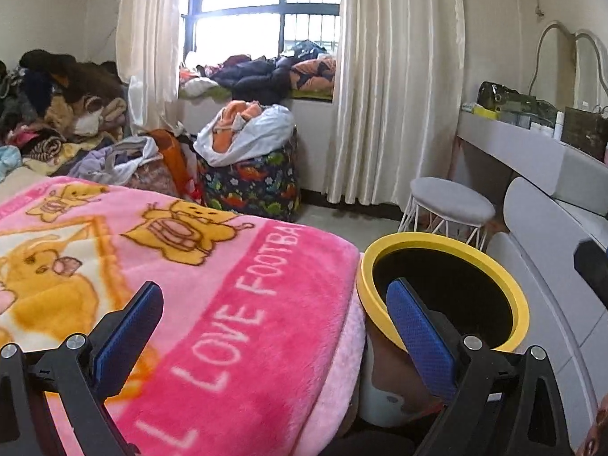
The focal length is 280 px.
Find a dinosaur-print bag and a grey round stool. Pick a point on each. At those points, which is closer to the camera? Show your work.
Dinosaur-print bag: pixel (260, 185), depth ≈ 128.3 cm
Grey round stool: pixel (448, 201), depth ≈ 79.1 cm
Comparison: 79.1 < 128.3
Answer: grey round stool
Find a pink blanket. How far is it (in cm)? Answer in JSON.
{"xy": [218, 400], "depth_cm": 19.1}
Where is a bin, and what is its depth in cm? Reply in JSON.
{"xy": [456, 279], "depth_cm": 39.3}
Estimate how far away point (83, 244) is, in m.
0.37
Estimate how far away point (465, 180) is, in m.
1.26
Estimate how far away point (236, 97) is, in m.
1.57
